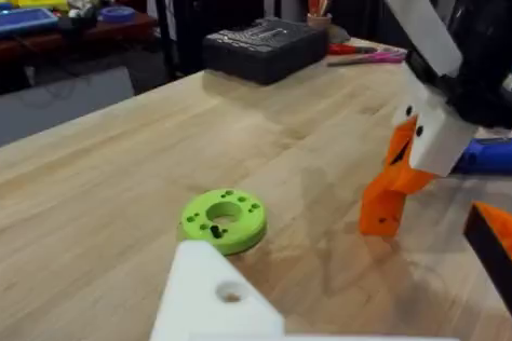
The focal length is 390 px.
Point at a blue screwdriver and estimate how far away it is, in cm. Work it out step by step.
Position in the image: (496, 155)
Endpoints: (508, 138), (508, 174)
Size in pixels = 174 - 138 = 36 px
Physical size ≈ 4.6 cm
Depth = focal length × physical size / size in pixels = 390 × 4.6 / 36 = 49.8 cm
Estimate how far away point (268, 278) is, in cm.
37.1
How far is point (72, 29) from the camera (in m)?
1.281
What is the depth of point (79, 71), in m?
1.493
